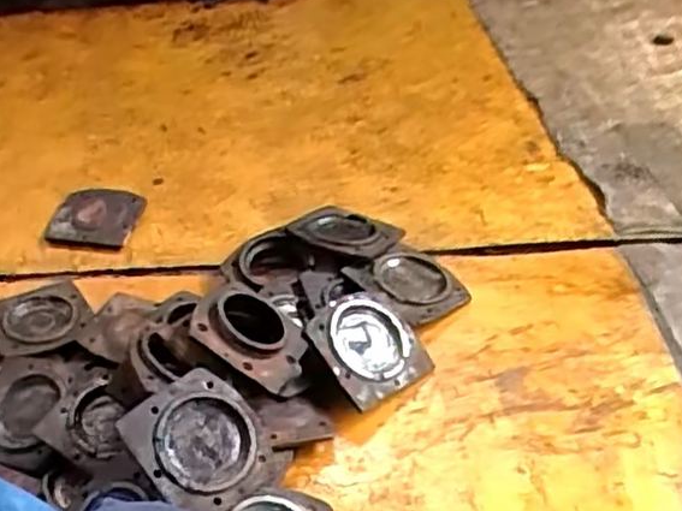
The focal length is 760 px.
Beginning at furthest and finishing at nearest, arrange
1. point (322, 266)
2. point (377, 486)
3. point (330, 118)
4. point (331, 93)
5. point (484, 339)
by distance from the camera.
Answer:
point (331, 93) → point (330, 118) → point (322, 266) → point (484, 339) → point (377, 486)

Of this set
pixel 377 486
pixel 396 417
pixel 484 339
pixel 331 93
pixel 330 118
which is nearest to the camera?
pixel 377 486

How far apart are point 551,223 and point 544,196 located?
0.369 ft

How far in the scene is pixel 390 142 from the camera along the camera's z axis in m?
2.114

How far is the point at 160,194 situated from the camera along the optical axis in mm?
2050

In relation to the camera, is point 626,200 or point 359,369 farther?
point 626,200

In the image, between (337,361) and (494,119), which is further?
(494,119)

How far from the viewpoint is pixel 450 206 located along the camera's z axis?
5.320 feet

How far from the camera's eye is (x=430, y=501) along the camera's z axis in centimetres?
101.1

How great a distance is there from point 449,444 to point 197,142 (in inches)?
69.10

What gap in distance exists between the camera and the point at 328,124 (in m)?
2.334

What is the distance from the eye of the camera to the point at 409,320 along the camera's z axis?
4.224 ft

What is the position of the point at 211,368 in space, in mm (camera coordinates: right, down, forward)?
(-178, 155, 1021)

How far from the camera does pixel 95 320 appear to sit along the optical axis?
4.461ft

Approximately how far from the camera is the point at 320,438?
3.569 feet

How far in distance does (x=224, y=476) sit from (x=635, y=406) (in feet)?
1.951

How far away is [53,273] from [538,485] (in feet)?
3.482

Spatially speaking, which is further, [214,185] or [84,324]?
[214,185]

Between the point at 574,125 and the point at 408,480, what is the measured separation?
1.106m

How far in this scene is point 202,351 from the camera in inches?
40.98

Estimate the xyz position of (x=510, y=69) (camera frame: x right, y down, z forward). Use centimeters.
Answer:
(44.5, -50.2, 220.0)

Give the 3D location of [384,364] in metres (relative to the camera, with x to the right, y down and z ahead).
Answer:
(0.063, 0.168, 1.183)

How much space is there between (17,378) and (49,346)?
10.0 centimetres
